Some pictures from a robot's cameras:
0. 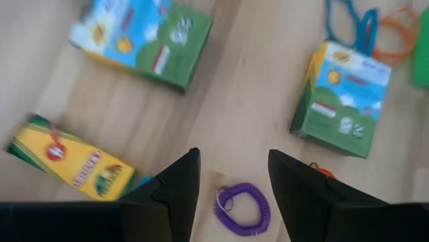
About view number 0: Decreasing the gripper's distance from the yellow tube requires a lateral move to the left.
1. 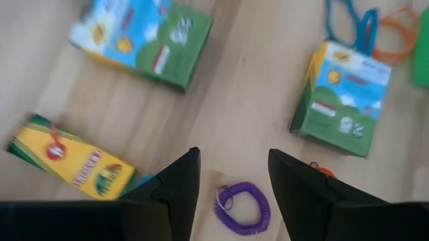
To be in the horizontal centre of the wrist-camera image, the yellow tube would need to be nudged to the right.
